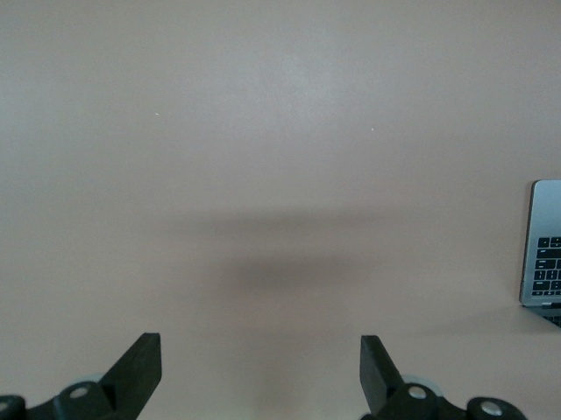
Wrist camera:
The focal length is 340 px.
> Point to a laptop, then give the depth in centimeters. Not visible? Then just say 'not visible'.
(548,254), 53.8 centimetres
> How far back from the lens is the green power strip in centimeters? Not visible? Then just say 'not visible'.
not visible
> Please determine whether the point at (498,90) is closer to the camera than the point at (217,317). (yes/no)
Yes
